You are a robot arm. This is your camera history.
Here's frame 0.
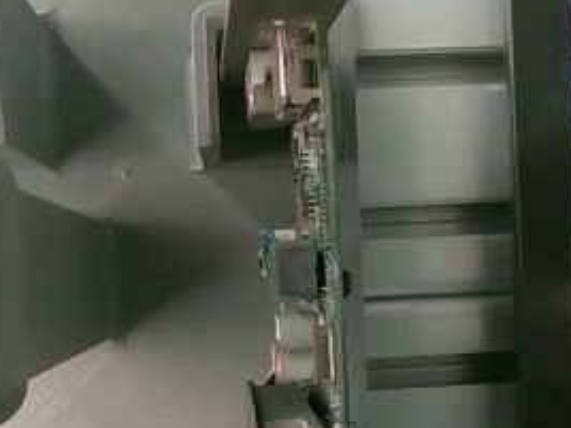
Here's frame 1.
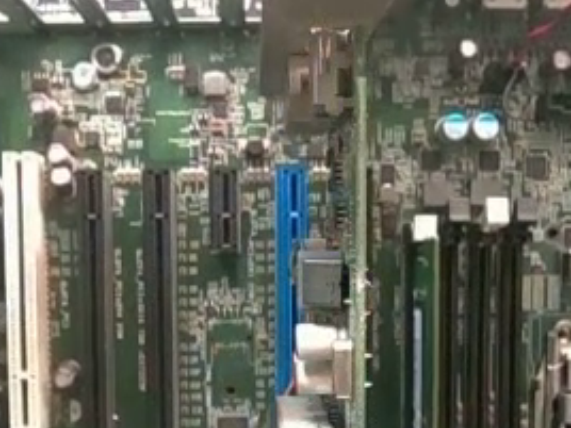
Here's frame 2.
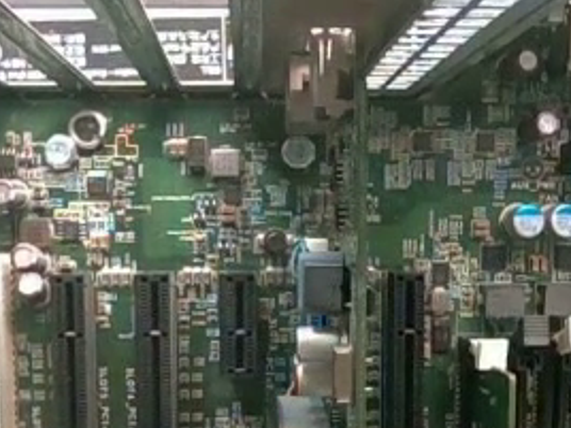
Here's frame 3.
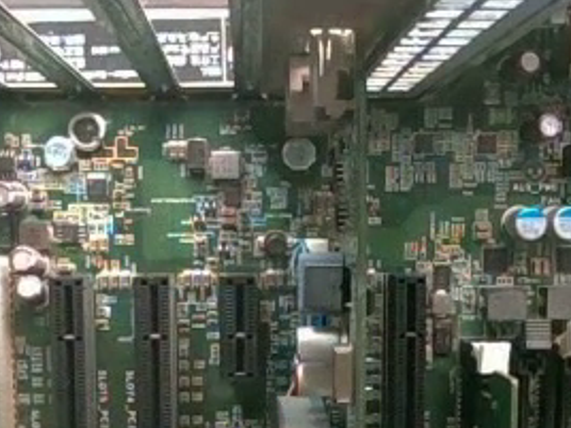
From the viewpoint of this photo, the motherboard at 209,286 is 8.2 in away.
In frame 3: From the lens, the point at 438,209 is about 8.3 in away.
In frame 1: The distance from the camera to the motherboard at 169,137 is 10.4 in.
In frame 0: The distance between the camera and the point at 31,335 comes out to 4.0 in.
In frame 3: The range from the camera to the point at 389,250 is 8.3 in.
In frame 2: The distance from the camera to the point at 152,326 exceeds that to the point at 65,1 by 3.1 in.
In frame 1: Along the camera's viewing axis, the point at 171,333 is 10.3 in out.
